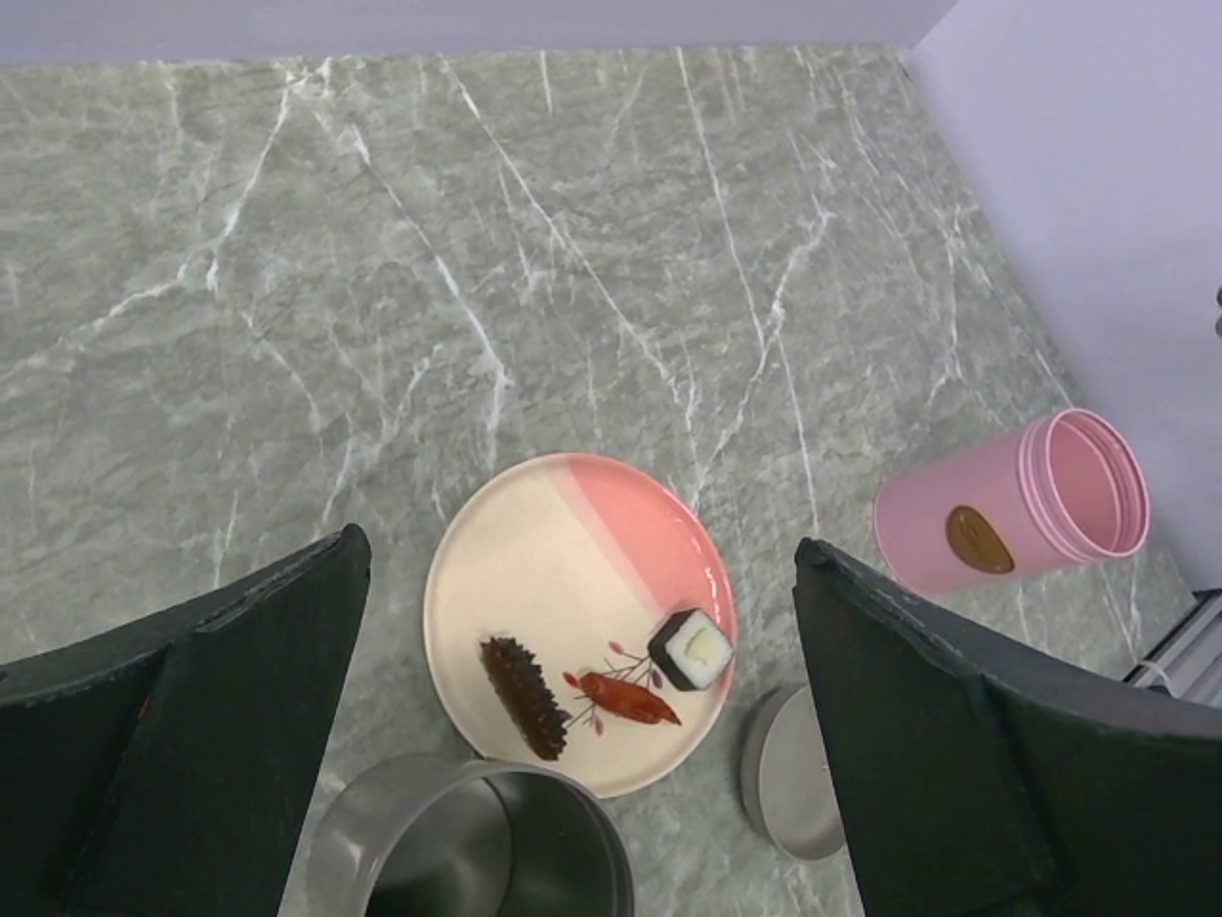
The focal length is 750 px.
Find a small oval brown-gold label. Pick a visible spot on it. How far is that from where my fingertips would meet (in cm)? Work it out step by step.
Where the fingertips would meet: at (578, 552), depth: about 14.9 cm
Small oval brown-gold label: at (974, 539), depth: about 52.7 cm
Forward = object depth - fingertip depth = 52.7 - 14.9 = 37.8 cm
Right of the fingertips: about 26.5 cm
Down from the fingertips: about 3.6 cm
Distance = sqrt(forward^2 + right^2 + down^2) = sqrt(37.8^2 + 26.5^2 + 3.6^2) = 46.3 cm
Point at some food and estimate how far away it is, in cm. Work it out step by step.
Location: (690, 648)
Edges: (665, 624), (717, 677)
Size in pixels = sqrt((717 - 665)^2 + (677 - 624)^2) = 74 px
True size: about 4.6 cm
Depth = focal length * true size / size in pixels = 750 * 4.6 / 74 = 46.6 cm
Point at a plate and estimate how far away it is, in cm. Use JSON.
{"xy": [569, 554], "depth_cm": 47.5}
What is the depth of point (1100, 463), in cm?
53.1
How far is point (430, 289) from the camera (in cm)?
49.9
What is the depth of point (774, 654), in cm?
52.7
